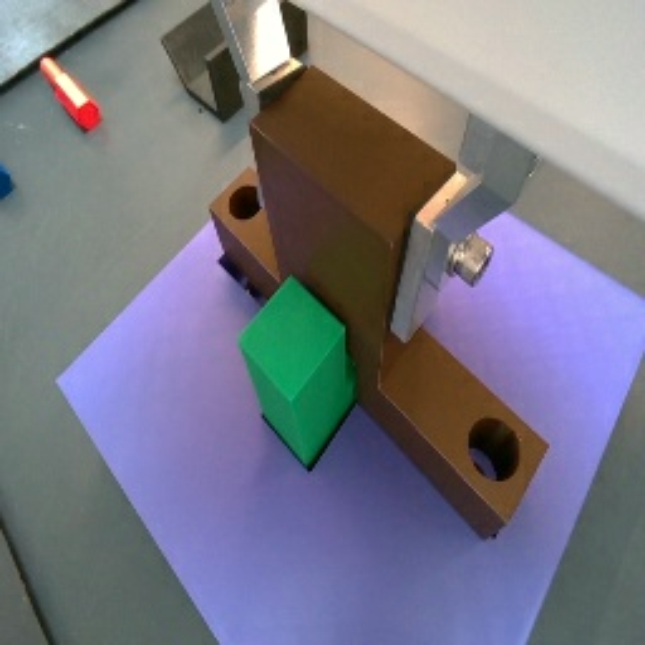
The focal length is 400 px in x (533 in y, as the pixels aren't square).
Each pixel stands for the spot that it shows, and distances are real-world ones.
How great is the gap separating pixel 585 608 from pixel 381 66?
1.221ft

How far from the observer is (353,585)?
16.4 centimetres

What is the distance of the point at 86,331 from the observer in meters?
0.29

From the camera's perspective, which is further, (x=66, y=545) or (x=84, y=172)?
(x=84, y=172)

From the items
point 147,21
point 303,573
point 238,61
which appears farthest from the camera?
point 147,21

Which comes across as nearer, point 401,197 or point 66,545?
point 401,197

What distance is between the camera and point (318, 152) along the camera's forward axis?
0.429 feet

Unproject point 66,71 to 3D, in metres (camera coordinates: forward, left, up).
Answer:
(0.441, 0.281, 0.215)

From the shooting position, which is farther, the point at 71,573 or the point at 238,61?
the point at 71,573

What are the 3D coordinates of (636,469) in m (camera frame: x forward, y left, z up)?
(0.224, -0.184, -0.062)

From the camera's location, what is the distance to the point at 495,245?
9.06 inches

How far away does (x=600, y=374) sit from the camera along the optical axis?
0.634ft

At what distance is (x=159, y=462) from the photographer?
192 millimetres

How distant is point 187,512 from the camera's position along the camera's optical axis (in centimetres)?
18.1

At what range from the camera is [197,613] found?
0.21 metres

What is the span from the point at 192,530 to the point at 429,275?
13.4 centimetres

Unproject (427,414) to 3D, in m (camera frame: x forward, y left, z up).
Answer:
(0.172, -0.049, -0.029)

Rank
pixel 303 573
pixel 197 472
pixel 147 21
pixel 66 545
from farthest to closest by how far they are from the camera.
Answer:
pixel 147 21, pixel 66 545, pixel 197 472, pixel 303 573

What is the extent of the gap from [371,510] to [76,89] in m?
0.41

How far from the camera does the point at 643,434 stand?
23.2 cm

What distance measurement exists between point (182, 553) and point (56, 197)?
11.90 inches

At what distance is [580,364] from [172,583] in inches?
9.23

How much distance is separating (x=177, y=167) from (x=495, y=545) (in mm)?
333
